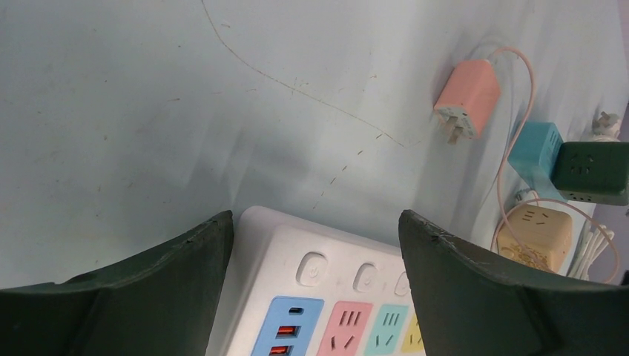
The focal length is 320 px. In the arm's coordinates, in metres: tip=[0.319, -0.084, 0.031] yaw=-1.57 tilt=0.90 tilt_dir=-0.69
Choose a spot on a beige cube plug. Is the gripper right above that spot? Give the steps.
Beige cube plug: pixel (540, 224)
Spot straight below the gripper: (306, 216)
Error right in the picture ≈ 0.306 m
Error up in the picture ≈ -0.075 m
Picture right, in the arm's axes = (cos(yaw), sin(yaw)) = (cos(-1.57), sin(-1.57)) = (0.001, -1.000)
Picture up, in the arm's axes = (-sin(yaw), cos(yaw)) = (1.000, 0.001)
Move = error right × picture right + error up × picture up = 0.306 × (0.001, -1.000) + (-0.075) × (1.000, 0.001) = (-0.075, -0.306) m
New position = tip + move = (0.319, -0.084) + (-0.075, -0.306) = (0.244, -0.390) m
Distance to move = √((-0.075)² + (-0.306)²) = 0.315 m
Lined up (within 0.02 m)? 0.315 ≥ 0.02, so no
